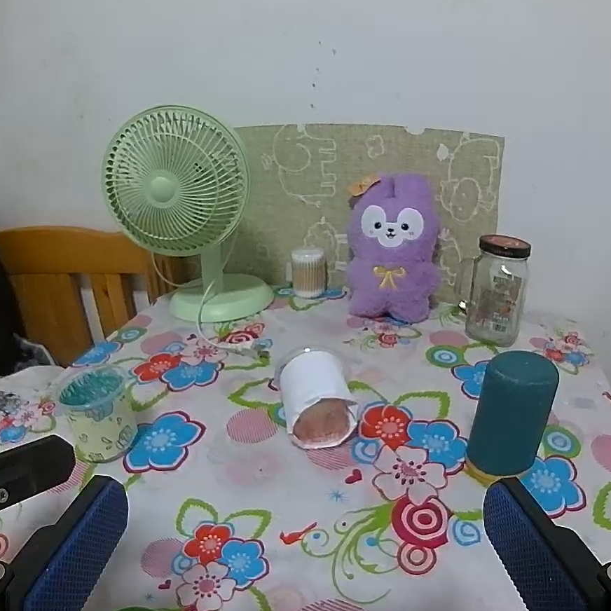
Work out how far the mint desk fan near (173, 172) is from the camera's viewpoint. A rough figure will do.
496mm
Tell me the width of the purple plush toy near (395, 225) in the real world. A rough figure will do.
122mm
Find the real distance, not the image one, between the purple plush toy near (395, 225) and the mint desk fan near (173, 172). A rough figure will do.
315mm
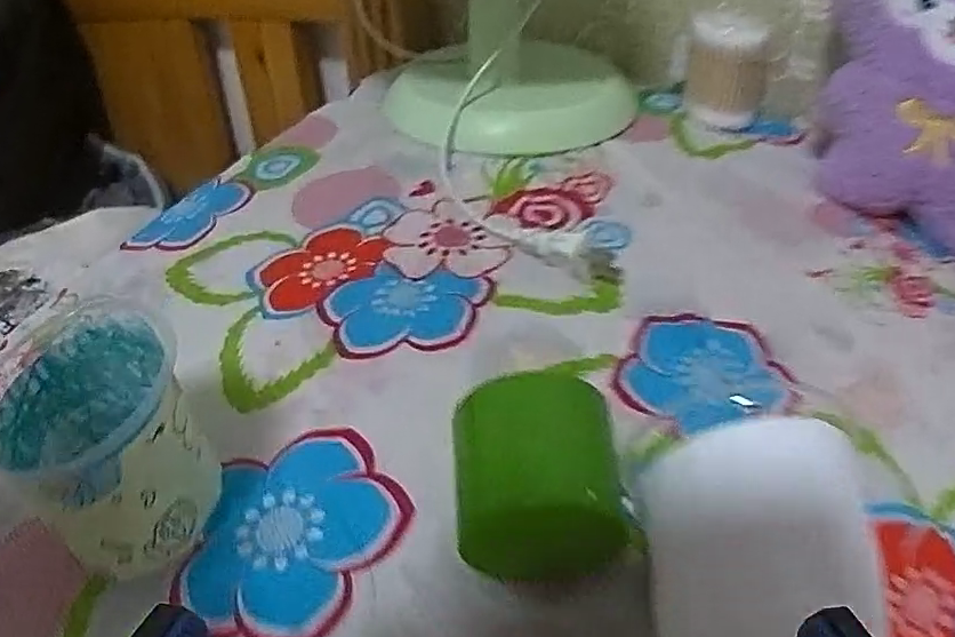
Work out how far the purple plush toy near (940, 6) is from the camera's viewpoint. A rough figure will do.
283mm
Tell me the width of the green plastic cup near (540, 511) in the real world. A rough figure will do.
47mm
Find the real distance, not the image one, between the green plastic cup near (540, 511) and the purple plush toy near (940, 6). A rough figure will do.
352mm
